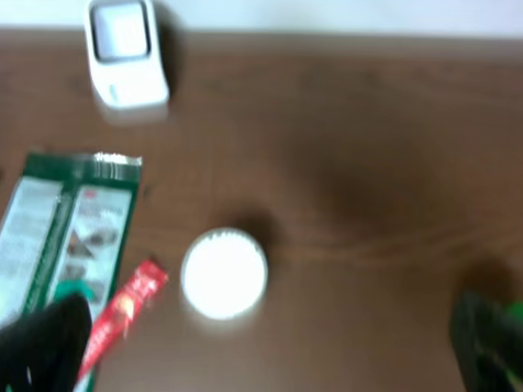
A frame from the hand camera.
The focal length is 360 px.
Which way should the gripper move sideways to bump into the red packet at <145, 282>, right or left, from the camera's view?
Left
Moving the center of a region of interest from the red packet at <145, 282> over to the green package at <55, 255>, is the horizontal move to the left or right?
Left
If the photo were mistakenly rotated 180 degrees and then flipped top-to-bottom, which side of centre would the green package at <55, 255> be on, left or right?
Right
